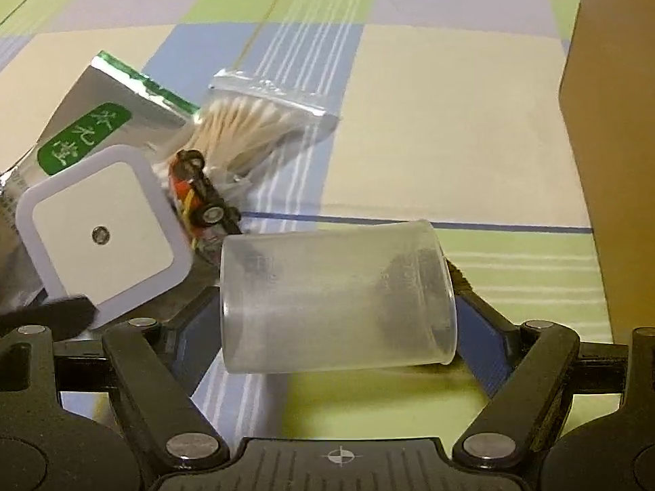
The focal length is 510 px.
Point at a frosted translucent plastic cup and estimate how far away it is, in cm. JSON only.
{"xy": [350, 298], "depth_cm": 13.6}
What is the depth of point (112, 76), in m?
0.271
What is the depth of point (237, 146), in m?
0.250
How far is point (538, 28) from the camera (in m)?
0.347
